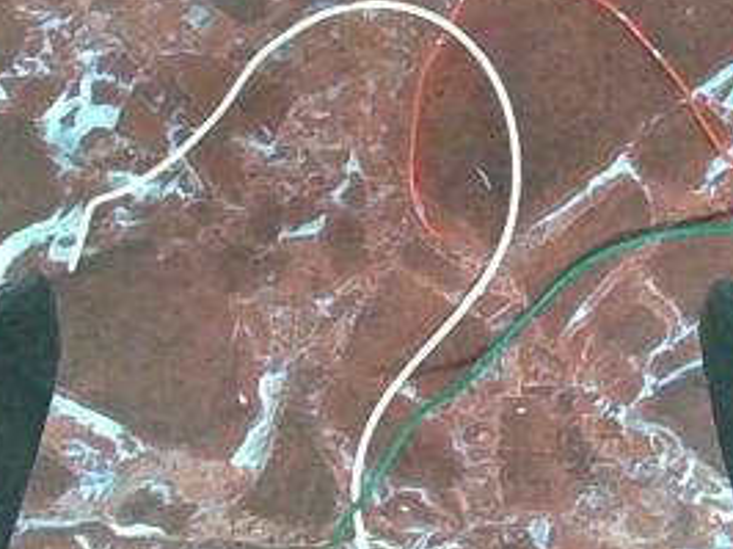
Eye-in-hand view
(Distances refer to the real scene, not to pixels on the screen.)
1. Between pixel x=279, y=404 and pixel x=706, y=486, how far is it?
Around 118mm.
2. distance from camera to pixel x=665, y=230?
Around 296mm.
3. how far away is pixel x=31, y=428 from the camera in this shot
Around 144mm.
